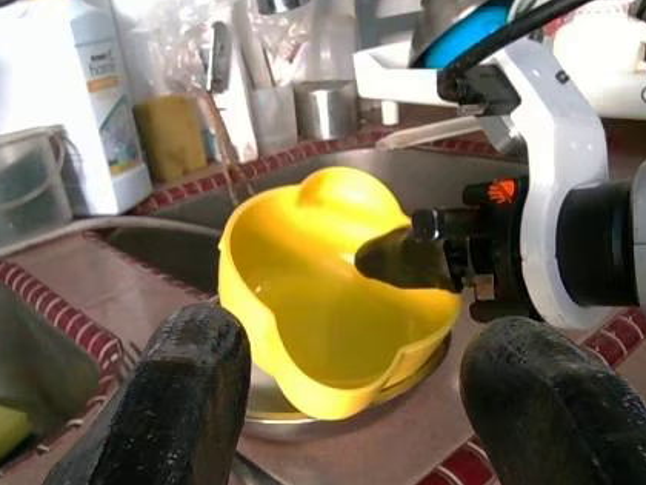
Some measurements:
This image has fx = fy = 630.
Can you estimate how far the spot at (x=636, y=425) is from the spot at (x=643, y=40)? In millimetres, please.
Approximately 644 millimetres.
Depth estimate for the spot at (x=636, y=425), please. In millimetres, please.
That's 68 millimetres.
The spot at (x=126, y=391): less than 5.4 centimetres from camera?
No.
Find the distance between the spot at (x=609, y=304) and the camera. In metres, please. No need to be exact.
The depth is 0.23 metres.
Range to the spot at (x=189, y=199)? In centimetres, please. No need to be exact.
Somewhere near 69 centimetres.
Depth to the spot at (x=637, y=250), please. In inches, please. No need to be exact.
8 inches, roughly.
